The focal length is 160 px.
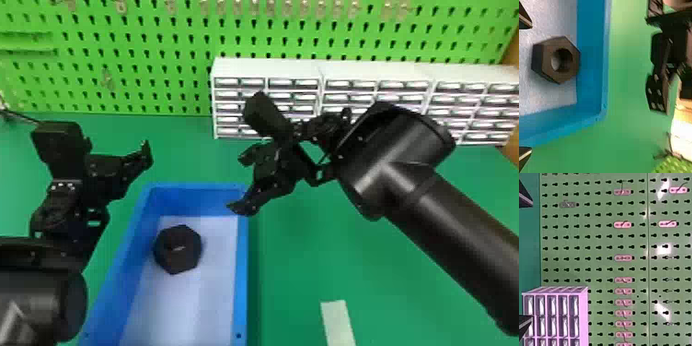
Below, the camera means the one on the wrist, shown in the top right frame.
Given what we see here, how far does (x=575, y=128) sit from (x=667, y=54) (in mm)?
224

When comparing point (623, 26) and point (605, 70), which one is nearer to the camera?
point (605, 70)

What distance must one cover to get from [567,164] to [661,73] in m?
0.393

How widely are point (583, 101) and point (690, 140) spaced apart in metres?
1.640

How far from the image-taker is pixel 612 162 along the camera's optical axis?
60.2cm

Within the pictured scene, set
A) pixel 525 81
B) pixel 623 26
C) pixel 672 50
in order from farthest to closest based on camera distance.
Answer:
pixel 623 26
pixel 525 81
pixel 672 50

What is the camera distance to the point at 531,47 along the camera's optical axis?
316 mm

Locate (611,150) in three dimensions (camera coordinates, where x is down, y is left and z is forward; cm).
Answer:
(24.0, -2.3, 58.1)

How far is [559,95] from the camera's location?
37.9 cm

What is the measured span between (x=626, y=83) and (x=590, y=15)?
0.292 metres

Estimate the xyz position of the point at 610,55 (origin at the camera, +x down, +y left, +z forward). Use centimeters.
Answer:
(-9.7, -1.7, 49.4)

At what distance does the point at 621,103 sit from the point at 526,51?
1.198 feet

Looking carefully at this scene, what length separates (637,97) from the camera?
0.642 meters

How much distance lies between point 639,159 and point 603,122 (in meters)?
0.365

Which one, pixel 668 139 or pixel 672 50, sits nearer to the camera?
pixel 672 50

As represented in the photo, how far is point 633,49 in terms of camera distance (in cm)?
56.7

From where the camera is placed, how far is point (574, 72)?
14.54 inches

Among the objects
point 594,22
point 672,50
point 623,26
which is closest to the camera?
point 672,50

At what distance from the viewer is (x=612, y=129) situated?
567mm

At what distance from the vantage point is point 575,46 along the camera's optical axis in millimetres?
387

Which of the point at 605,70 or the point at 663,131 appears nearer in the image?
the point at 605,70

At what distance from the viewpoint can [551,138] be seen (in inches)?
11.18

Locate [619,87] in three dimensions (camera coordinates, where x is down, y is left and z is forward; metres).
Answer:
(0.004, -0.050, 0.552)
